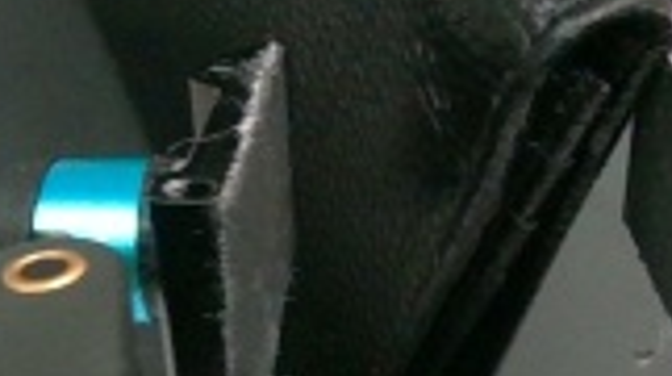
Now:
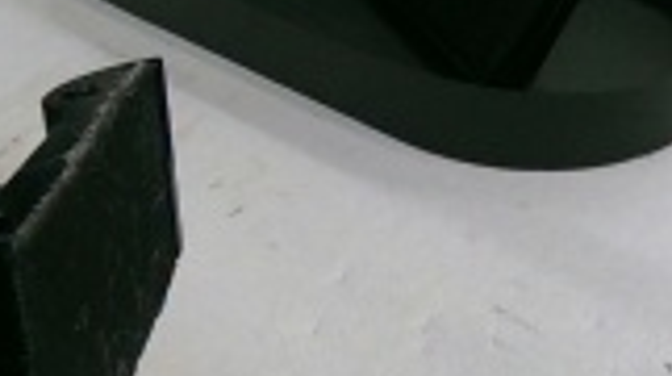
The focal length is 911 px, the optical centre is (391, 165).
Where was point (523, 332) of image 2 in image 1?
out of view
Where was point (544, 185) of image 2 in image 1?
out of view
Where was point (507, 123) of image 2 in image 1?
out of view
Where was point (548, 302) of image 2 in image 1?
out of view
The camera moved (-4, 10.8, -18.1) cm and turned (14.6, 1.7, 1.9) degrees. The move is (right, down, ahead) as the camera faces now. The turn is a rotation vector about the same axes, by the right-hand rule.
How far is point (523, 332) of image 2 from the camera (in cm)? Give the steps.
Match in image 1: out of view, so can't triangulate
Estimated depth: about 23.5 cm
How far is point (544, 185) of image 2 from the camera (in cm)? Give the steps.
Match in image 1: out of view, so can't triangulate
Estimated depth: about 28.0 cm
